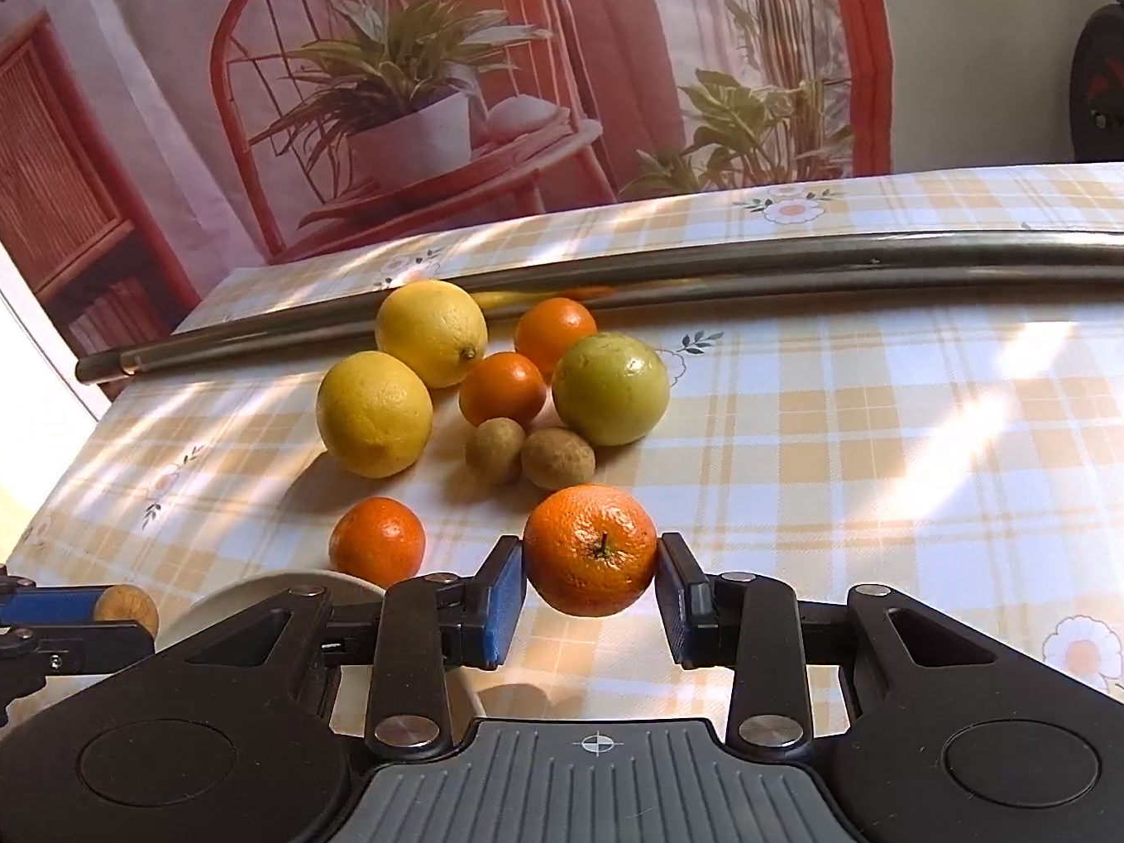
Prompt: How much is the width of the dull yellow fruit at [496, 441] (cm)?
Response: approximately 2.4 centimeters

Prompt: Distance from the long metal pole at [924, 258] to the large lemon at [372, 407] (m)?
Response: approximately 0.265 meters

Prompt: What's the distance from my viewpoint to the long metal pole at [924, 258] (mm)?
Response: approximately 262 millimeters

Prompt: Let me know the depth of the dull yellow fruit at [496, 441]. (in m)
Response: approximately 0.250 meters

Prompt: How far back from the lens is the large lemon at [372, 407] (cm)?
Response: approximately 25.4 centimeters

